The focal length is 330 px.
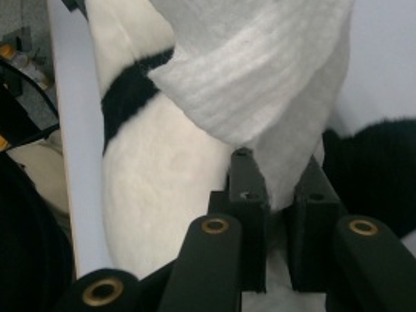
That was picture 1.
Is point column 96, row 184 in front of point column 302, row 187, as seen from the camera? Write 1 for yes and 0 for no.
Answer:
0
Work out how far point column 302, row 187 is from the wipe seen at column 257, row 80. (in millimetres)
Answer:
29 mm
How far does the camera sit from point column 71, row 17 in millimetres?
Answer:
370 mm
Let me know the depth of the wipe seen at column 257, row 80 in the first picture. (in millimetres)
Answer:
82 mm
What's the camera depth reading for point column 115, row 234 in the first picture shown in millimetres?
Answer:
146 mm
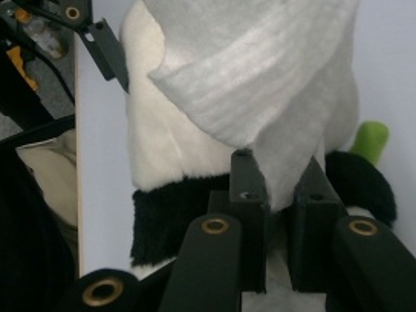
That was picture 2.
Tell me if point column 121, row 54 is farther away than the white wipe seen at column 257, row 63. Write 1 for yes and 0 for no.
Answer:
1
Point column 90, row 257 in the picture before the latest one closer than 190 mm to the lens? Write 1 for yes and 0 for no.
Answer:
0
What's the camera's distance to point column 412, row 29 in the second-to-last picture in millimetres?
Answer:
267 mm
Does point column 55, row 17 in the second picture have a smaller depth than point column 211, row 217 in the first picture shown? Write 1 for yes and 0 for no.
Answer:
0
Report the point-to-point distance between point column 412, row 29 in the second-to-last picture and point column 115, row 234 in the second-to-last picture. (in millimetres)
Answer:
284 mm
